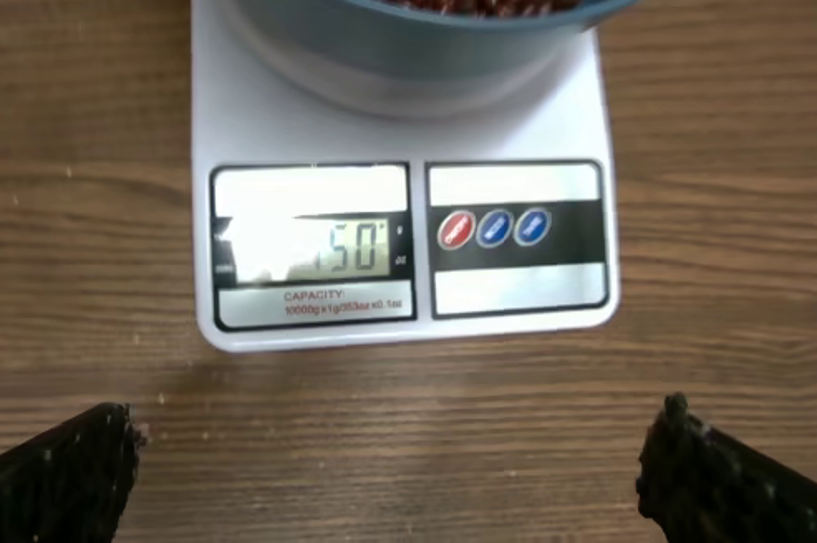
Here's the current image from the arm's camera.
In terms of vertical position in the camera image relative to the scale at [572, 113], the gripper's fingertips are further down.
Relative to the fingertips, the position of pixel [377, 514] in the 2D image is lower.
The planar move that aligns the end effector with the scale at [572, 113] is 0.066 metres to the right and 0.028 metres up.
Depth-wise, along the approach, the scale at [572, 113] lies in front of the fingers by 0.136 metres.
